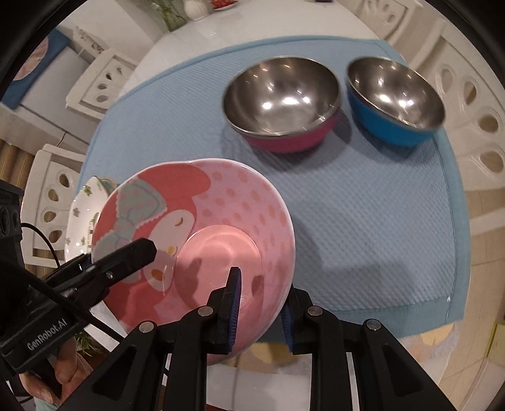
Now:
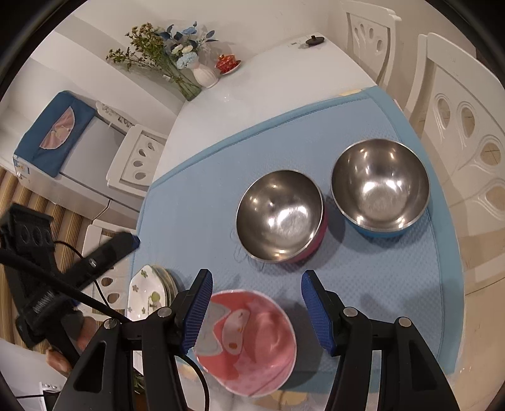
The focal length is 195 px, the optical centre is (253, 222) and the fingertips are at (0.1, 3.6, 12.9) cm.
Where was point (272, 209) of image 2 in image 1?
[271, 92]
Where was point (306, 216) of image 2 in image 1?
[312, 106]
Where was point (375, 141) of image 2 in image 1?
[390, 60]
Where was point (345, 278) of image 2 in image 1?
[354, 184]
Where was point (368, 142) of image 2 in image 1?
[384, 61]
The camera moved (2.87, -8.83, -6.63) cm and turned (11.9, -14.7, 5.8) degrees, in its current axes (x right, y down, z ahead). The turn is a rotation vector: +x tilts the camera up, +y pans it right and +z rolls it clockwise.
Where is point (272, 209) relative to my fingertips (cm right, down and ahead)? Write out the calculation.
Match in image 1: (271, 92)
Lens distortion: too large to triangulate
Depth: about 26.4 cm
Right of the camera = (x - centre x) * depth / focal length = (272 - 253) * 26.4 / 195 = 2.6 cm
Down from the camera = (y - centre y) * depth / focal length = (209 - 222) * 26.4 / 195 = -1.8 cm
Offset = (right, down, depth) - fingertips = (2.6, -1.8, 26.4) - (0.1, 3.6, 12.9) = (2.5, -5.4, 13.5) cm
Between the fingers? no
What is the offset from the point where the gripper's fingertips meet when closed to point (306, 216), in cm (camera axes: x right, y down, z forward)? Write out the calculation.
Match in image 1: (312, 106)
Lens distortion: too large to triangulate
Depth: about 24.9 cm
Right of the camera: about 7.0 cm
Down from the camera: about -0.8 cm
Offset = (right, down, depth) - fingertips = (7.0, -0.8, 24.9) - (0.1, 3.6, 12.9) = (6.9, -4.4, 12.0) cm
Between the fingers? no
